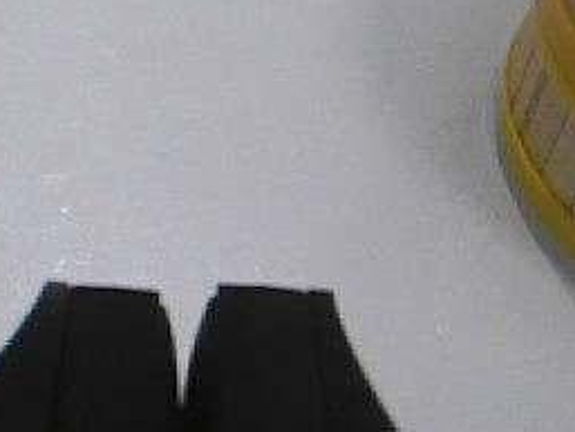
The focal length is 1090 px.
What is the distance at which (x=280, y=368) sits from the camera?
10.4 centimetres

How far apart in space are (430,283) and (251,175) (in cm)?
7.9

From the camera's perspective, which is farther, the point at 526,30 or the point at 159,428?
the point at 526,30

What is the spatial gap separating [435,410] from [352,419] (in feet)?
0.92

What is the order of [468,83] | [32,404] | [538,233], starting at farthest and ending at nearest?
[468,83] > [538,233] > [32,404]

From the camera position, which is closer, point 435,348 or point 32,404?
point 32,404

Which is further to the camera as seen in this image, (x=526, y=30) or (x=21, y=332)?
(x=526, y=30)

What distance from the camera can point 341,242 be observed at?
410 mm

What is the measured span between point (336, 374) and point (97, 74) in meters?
0.36

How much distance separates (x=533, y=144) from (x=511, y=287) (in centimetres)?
5.5

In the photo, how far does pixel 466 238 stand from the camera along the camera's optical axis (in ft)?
1.37

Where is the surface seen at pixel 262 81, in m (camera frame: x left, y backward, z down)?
(0.010, -0.460, -0.056)

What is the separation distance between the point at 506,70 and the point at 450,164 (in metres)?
0.05

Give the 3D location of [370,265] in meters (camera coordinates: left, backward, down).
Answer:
(-0.030, -0.405, 0.018)

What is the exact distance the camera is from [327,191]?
426mm

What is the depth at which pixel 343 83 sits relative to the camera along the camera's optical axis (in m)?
0.47

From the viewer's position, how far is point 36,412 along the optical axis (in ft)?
0.30

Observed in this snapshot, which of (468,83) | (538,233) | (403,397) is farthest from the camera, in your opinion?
(468,83)

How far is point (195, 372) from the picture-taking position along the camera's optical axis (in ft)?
0.36

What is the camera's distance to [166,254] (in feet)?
1.30

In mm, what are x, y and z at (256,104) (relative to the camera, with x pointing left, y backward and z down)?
(13, -451, -46)

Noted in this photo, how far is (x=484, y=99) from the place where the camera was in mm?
469

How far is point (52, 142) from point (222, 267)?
0.09 metres
